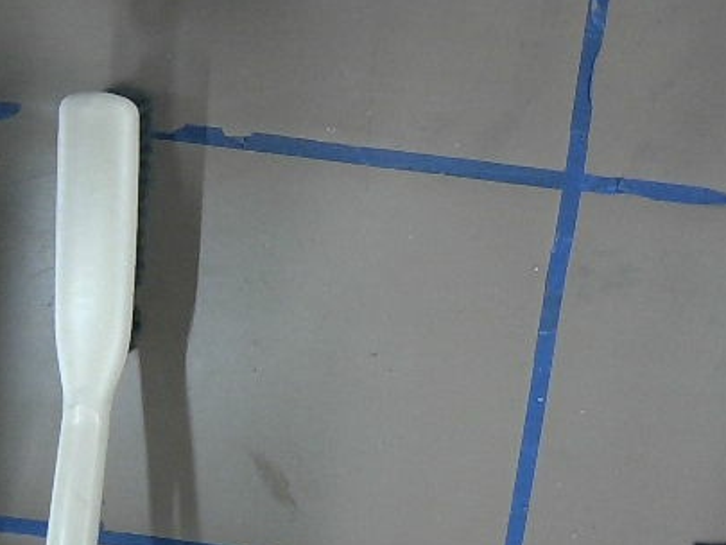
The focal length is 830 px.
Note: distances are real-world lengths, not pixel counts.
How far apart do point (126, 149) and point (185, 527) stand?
218 millimetres

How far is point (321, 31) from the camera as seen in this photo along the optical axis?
43.0cm

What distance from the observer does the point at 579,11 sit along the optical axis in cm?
42.4

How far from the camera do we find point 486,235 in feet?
1.455

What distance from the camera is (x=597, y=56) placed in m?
0.427

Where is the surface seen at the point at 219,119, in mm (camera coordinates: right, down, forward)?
(-75, -81, 439)

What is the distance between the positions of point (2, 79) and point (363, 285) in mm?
219

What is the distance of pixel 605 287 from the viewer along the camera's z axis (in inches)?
17.54

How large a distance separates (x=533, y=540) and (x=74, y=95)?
339 mm

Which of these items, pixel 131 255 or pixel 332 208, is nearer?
pixel 131 255

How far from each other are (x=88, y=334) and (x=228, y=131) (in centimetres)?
12.6

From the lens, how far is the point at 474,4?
1.394 ft

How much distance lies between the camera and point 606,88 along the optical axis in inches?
16.89

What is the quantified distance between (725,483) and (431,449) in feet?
0.537

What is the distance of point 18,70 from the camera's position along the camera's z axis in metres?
0.439

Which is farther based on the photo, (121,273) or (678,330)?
(678,330)

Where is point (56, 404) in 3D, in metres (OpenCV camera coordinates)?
(-0.171, 0.073, 0.467)

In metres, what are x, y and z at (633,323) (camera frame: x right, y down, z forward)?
(0.146, 0.028, 0.448)

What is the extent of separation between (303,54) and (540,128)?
129 mm

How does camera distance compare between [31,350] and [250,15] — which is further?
[31,350]

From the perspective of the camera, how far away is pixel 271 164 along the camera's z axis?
0.441m
